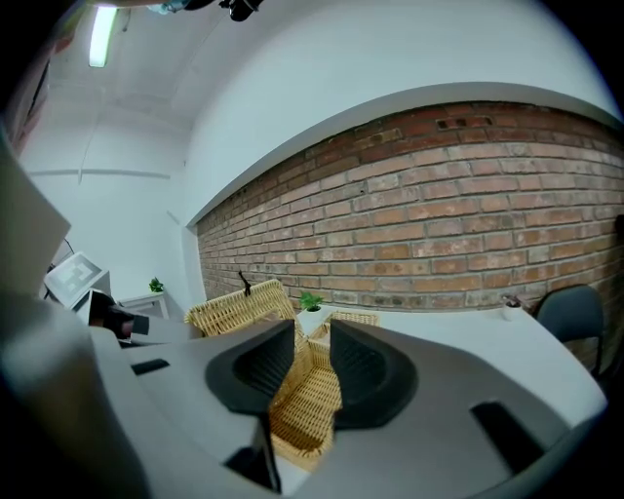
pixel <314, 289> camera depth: 0.622 metres
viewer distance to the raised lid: 0.174 metres
